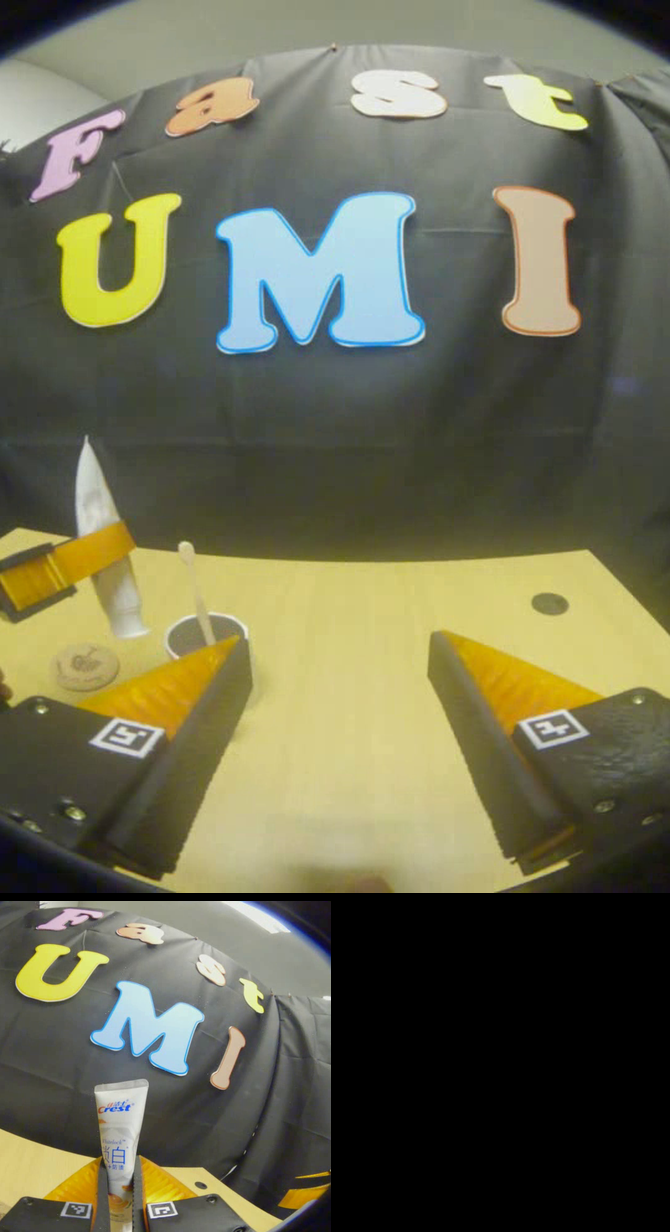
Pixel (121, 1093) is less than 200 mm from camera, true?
yes
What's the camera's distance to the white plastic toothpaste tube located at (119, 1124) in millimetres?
~100 mm
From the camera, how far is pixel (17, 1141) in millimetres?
~316 mm
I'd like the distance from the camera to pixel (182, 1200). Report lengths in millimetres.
~60 mm
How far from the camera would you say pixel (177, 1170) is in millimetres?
~628 mm
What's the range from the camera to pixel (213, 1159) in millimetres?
~953 mm
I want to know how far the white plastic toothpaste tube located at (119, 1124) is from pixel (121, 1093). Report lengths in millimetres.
~23 mm
